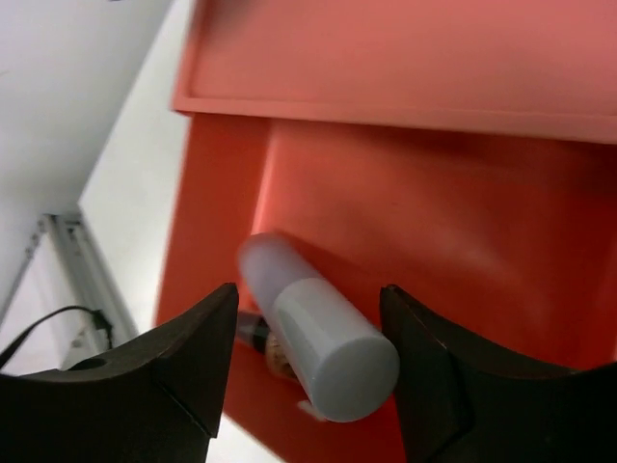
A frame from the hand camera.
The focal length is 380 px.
Q1. Tell me the gap between the fingertips and the short white cylindrical tube @ (318, 338). No need to be exact.
A1. 4 centimetres

